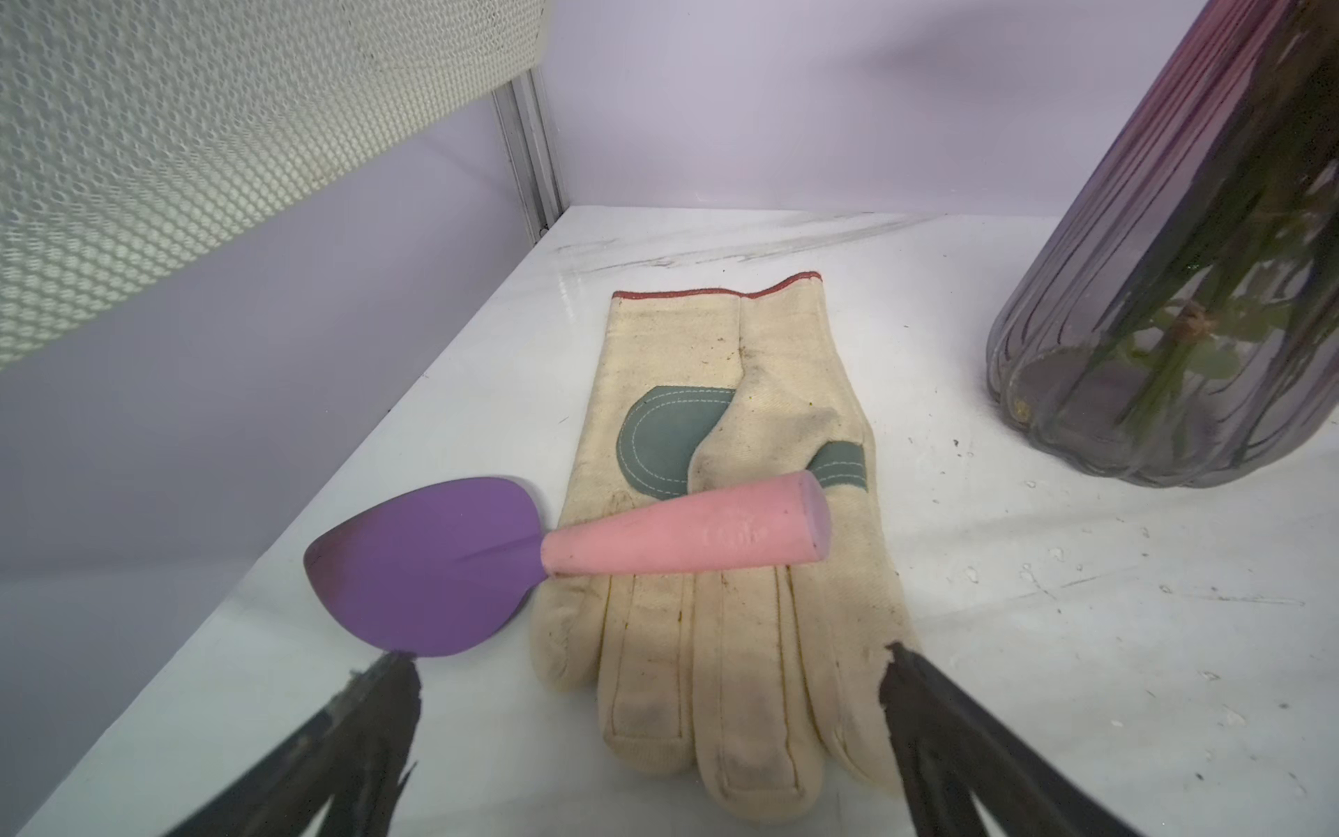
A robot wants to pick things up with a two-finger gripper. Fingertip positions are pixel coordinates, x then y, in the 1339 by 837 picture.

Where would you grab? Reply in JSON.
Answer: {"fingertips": [[674, 651], [702, 478]]}

